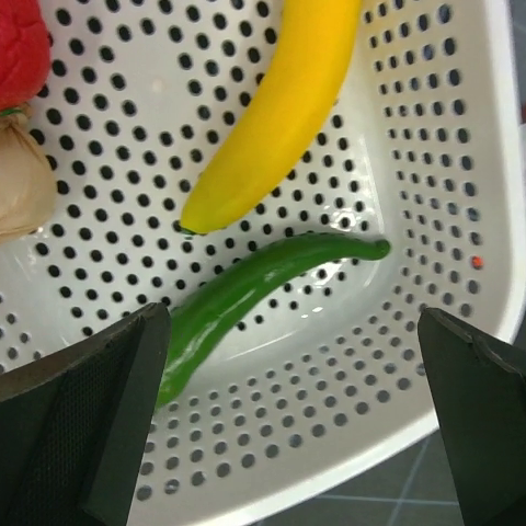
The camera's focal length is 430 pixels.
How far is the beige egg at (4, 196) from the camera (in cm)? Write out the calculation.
Real size ≈ 5.0 cm
Edges: (4, 116), (4, 240)
Apparent size = 240 - 116 = 124 px
Depth = focal length × real size / apparent size = 430 × 5.0 / 124 = 17.3 cm
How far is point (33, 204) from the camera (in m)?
0.17
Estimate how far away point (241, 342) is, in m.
0.24
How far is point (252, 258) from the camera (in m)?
0.21
